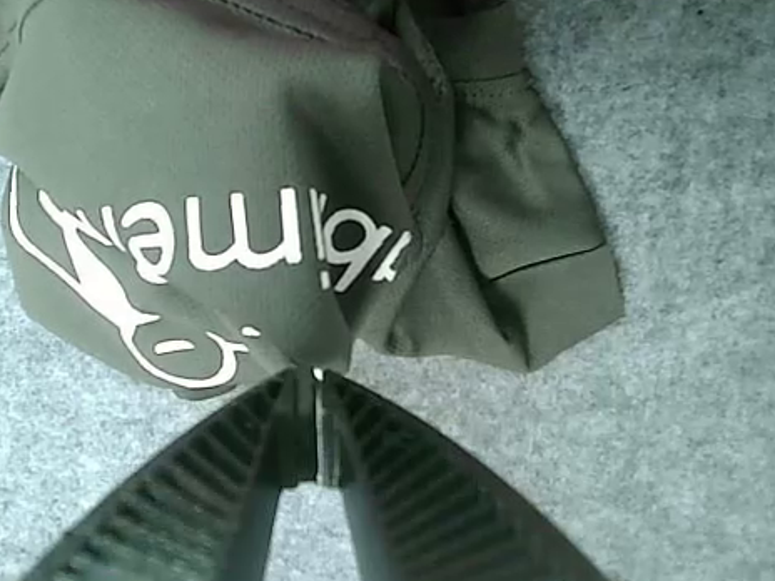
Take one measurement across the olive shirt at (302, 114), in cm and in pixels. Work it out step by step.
Physical span: about 14.2 cm
Edge pixels: (7, 253), (517, 15)
Apparent span = sqrt((517 - 7)^2 + (253 - 15)^2) = 563 px
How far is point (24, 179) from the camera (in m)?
0.180
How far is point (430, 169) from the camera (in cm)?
17.1
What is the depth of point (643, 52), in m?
0.196
